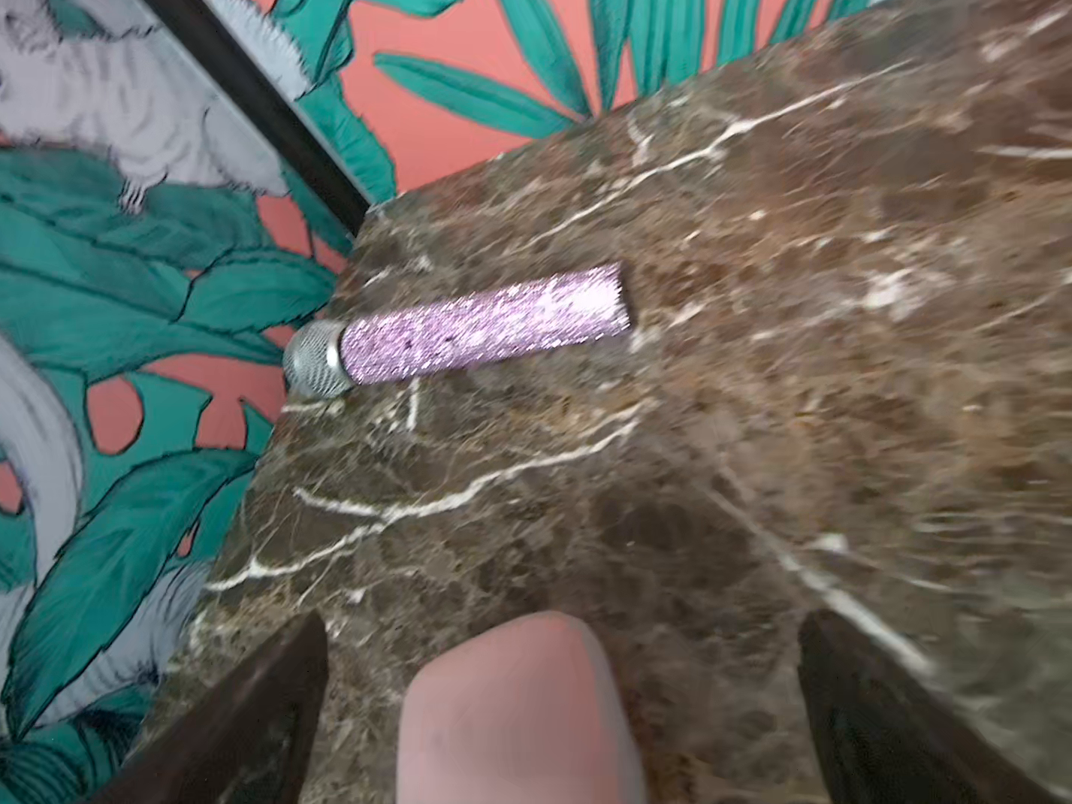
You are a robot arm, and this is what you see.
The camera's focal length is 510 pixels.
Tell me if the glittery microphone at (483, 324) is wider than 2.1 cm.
Yes
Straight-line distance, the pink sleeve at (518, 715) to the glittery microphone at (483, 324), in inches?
7.0 in
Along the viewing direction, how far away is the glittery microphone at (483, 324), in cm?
28.6 cm
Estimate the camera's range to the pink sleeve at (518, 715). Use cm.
15.5 cm
